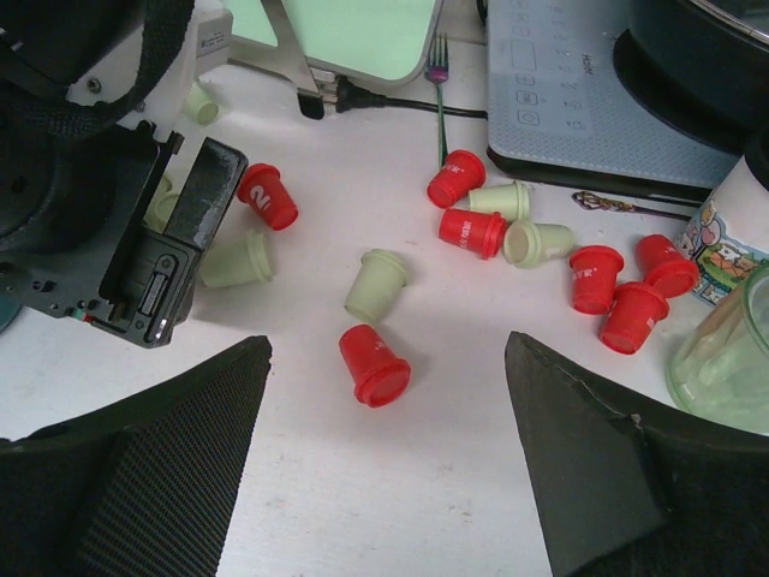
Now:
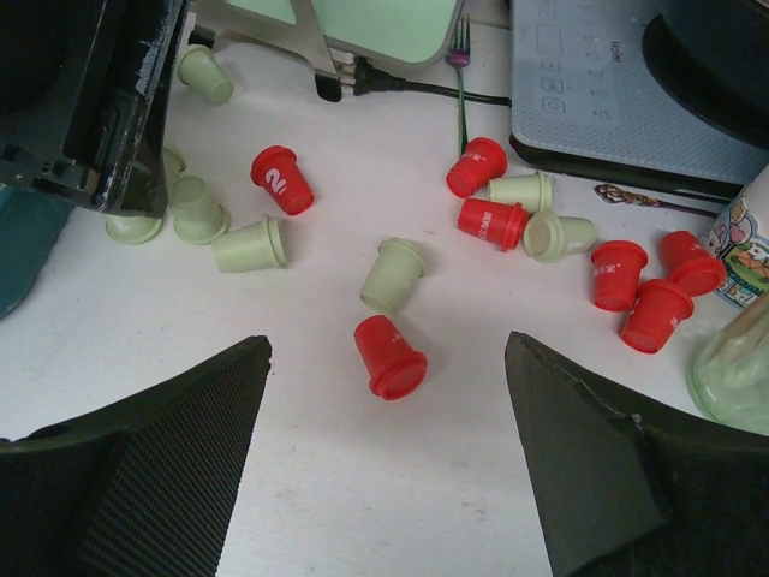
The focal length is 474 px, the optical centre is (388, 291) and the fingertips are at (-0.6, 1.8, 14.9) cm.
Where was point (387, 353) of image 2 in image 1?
[371, 361]
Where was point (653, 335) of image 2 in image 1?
[630, 336]
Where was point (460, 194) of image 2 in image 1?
[441, 205]
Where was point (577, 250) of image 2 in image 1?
[555, 256]
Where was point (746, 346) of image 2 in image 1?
[717, 343]
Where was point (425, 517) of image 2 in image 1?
[412, 521]
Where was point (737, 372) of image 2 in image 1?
[710, 368]
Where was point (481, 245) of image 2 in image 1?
[462, 254]
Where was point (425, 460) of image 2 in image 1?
[411, 466]
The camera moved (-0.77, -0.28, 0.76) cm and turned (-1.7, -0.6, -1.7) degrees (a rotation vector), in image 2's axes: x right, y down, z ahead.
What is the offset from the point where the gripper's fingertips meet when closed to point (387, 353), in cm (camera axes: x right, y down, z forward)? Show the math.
Match in image 1: (371, 361)
Lens distortion: small
Corrected for the turn = (371, 361) rotated by (1.7, 0.6, 1.7) degrees = (374, 346)
Shift in x = 374 - 387 = -13 px
Pixels from centre = 374 - 388 = -14 px
Depth = (focal length × move right - pixels from centre × move ahead) / shift = (474 × (-0.77) - (-14) × 0.76) / (-13) = (-364.98 - (-10.64)) / (-13) = -354.34 / (-13) = 27.3 cm
Right of the camera = (x - centre x) × depth / focal length = (387 - 388) × 27.3 / 474 = -0.1 cm
Down from the camera = (y - centre y) × depth / focal length = (353 - 291) × 27.3 / 474 = 3.6 cm
Offset = (right, down, depth) - fingertips = (-0.1, 3.6, 27.3) - (-0.6, 1.8, 14.9) = (0.5, 1.8, 12.4) cm
Between the fingers? no
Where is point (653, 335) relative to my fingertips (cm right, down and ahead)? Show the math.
Match in image 1: (630, 336)
Lens distortion: small
Corrected for the turn = (630, 336) rotated by (1.7, 0.6, 1.7) degrees = (634, 329)
Shift in x = 634 - 653 = -19 px
Pixels from centre = 634 - 388 = 246 px
Depth = (focal length × move right - pixels from centre × move ahead) / shift = (474 × (-0.77) - 246 × 0.76) / (-19) = (-364.98 - 186.96) / (-19) = -551.94 / (-19) = 29.0 cm
Right of the camera ≈ 16.4 cm
Down from the camera ≈ 2.8 cm
Offset = (right, down, depth) - fingertips = (16.4, 2.8, 29.0) - (-0.6, 1.8, 14.9) = (17.0, 1.0, 14.1) cm
Between the fingers? no
